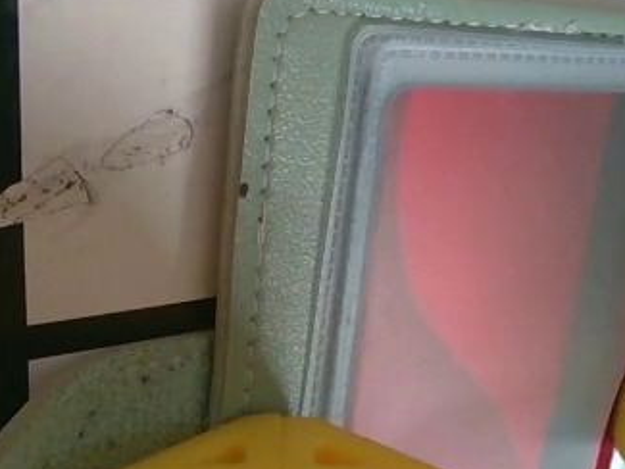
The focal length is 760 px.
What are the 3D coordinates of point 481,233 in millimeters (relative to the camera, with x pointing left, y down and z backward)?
(-22, 0, -103)

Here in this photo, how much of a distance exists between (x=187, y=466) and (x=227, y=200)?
2.8cm

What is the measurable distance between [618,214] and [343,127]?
0.053 meters

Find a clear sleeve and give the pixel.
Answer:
[372,93]

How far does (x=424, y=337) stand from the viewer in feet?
0.335

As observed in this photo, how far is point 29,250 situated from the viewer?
2.99 inches

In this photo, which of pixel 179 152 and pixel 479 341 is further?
pixel 479 341

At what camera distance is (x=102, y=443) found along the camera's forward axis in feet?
0.279

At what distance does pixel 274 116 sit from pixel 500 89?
32 mm

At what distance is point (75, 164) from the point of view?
0.249 ft

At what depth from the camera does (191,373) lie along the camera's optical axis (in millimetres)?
89

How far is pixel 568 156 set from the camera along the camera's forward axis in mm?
107

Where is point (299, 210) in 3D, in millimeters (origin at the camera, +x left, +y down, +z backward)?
(2, -3, -87)

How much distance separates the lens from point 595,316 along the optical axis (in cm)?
12.1

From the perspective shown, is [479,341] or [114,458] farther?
[479,341]

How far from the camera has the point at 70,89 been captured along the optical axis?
0.241 feet

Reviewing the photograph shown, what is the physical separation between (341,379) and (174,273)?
2.6 cm

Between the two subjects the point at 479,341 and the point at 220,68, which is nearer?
the point at 220,68
